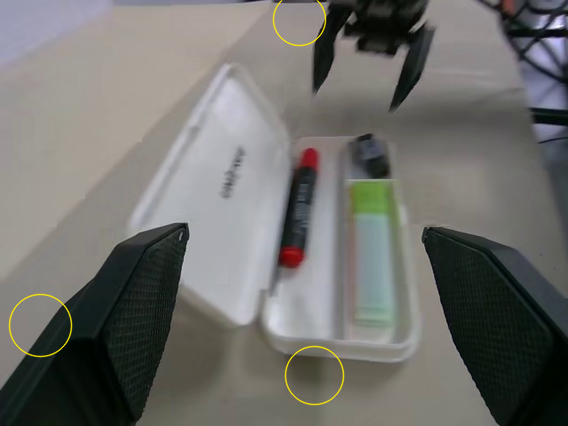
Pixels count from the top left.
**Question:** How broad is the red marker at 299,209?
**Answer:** 17 millimeters.

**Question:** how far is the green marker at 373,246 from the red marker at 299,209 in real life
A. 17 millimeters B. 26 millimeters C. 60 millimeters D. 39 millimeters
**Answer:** C

